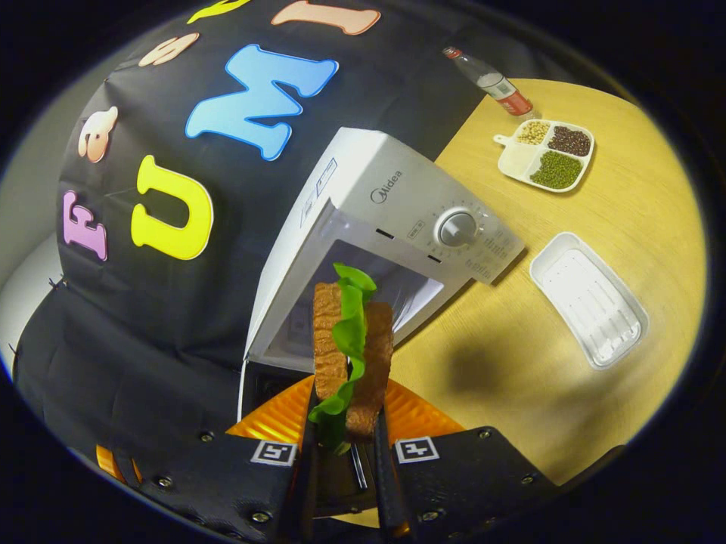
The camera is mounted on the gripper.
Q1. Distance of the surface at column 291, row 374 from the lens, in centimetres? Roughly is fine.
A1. Roughly 38 cm.

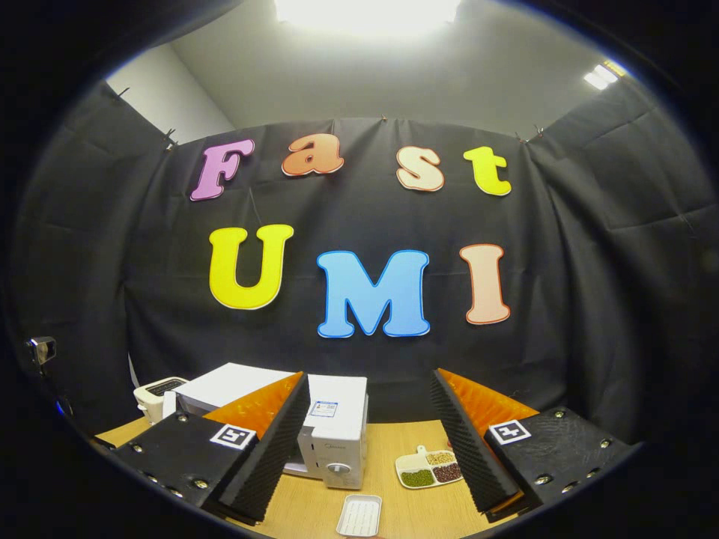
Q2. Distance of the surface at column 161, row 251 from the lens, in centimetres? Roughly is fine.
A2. Roughly 70 cm.

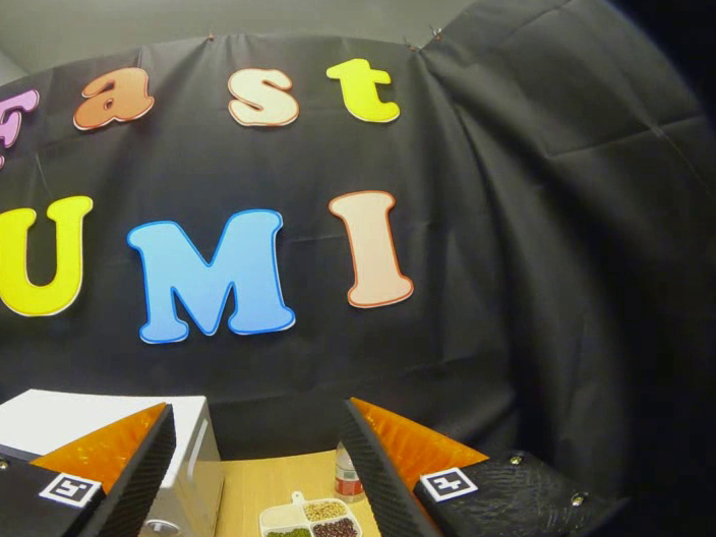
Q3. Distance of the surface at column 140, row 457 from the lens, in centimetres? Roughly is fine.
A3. Roughly 8 cm.

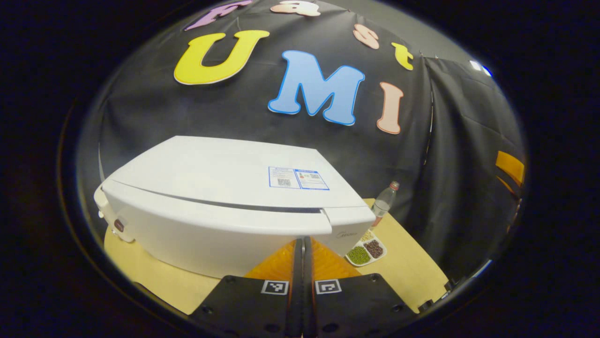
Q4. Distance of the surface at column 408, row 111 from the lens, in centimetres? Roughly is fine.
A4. Roughly 60 cm.

